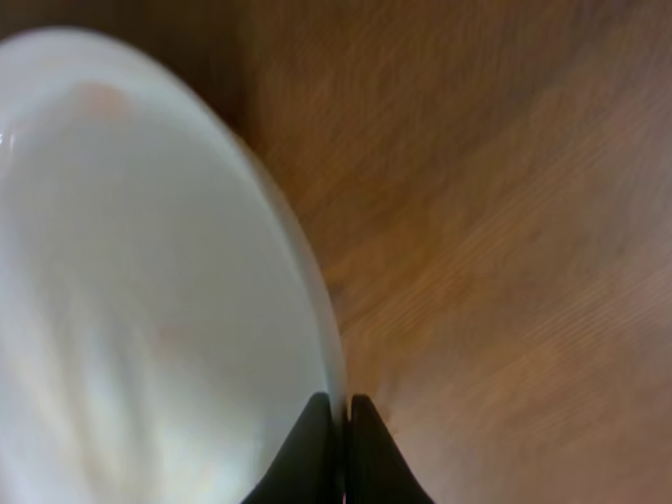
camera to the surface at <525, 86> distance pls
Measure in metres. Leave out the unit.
0.159
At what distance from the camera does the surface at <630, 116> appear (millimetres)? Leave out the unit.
153
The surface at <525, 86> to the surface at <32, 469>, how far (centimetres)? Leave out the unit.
22.4
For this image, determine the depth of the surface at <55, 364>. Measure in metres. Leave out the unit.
0.157
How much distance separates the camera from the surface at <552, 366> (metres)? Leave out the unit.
0.192
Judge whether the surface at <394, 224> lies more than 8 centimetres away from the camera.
yes
